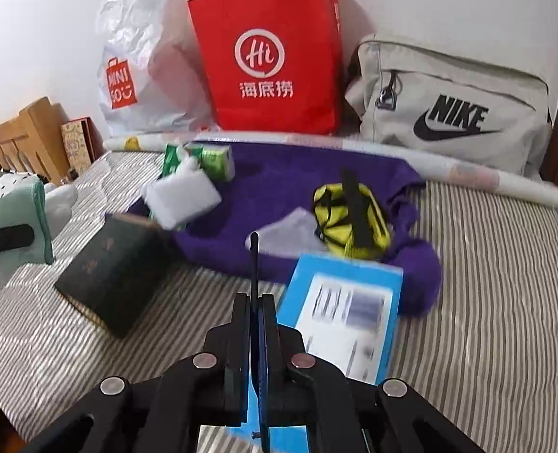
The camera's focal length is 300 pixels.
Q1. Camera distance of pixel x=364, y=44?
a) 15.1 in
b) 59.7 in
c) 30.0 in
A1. a

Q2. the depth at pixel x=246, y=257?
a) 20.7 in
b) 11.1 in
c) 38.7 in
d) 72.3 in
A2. b

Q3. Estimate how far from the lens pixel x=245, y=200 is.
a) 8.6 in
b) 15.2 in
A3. b

